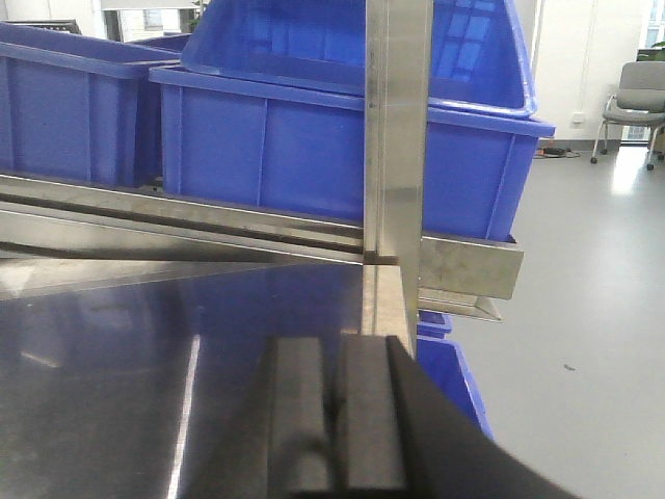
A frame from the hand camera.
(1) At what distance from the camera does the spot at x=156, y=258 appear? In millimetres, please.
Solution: Approximately 592mm.
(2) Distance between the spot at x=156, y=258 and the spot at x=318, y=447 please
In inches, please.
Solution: About 21.5in, straight-line.
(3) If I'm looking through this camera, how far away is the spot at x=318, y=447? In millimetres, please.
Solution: About 83mm from the camera.
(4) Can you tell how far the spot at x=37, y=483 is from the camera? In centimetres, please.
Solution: About 26.5cm.
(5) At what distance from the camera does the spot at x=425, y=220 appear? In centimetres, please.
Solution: Estimated at 63.0cm.
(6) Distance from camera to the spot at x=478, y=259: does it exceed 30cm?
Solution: Yes
